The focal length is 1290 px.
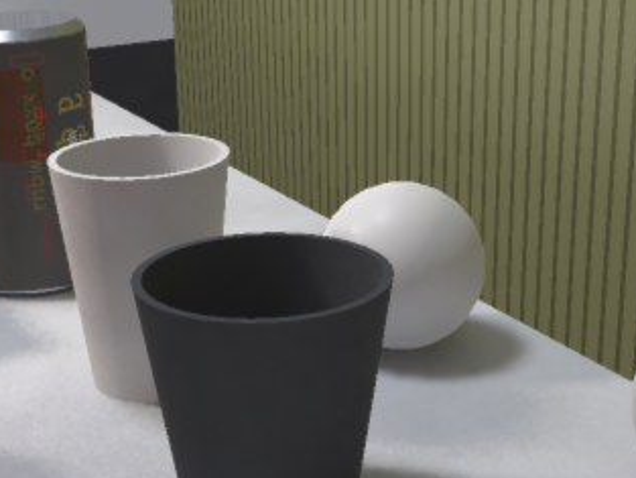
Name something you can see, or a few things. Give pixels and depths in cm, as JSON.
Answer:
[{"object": "can", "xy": [9, 141], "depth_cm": 56.0}, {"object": "cup", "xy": [131, 234], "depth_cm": 45.2}]

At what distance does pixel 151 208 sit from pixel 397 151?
0.480m

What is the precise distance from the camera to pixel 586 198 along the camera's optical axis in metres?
0.738

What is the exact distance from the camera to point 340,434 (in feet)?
1.238

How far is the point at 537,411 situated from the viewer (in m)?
0.470

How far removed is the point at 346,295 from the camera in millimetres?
413

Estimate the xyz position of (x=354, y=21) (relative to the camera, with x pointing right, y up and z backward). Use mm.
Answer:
(26, 155, -936)

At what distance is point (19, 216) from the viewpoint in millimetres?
571

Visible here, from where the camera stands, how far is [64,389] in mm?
493

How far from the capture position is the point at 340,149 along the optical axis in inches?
38.84

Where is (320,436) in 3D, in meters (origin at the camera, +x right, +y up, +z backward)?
(0.001, -0.057, -0.372)

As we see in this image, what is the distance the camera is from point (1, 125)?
55.7cm
